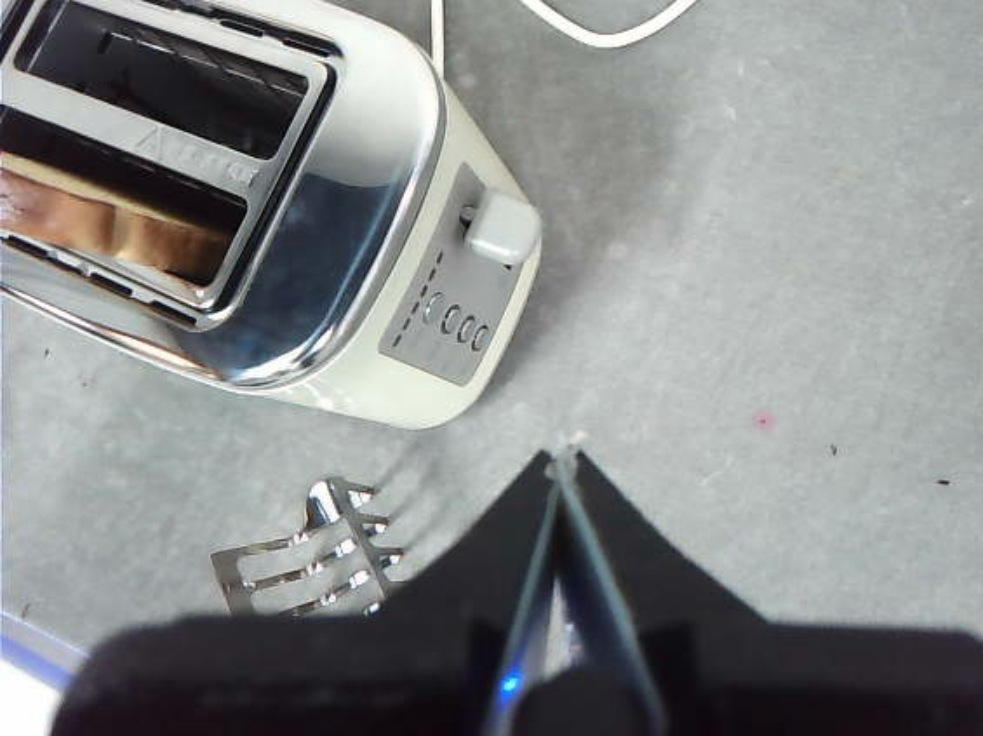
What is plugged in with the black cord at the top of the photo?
The cord at the top is white, not black, and the photo doesn't show whether it is plugged in.
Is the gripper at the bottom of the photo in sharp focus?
No, the gripper looks blurry, especially near the bottom edge.
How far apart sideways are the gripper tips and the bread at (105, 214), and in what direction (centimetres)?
left: 15.5 centimetres
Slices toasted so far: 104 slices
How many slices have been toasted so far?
So far, 104 slices have been toasted.
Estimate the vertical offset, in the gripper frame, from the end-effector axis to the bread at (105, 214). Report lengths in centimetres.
up: 0.9 centimetres
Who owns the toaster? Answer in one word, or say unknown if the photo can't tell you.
Unknown
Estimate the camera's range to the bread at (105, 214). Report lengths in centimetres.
around 26.3 centimetres
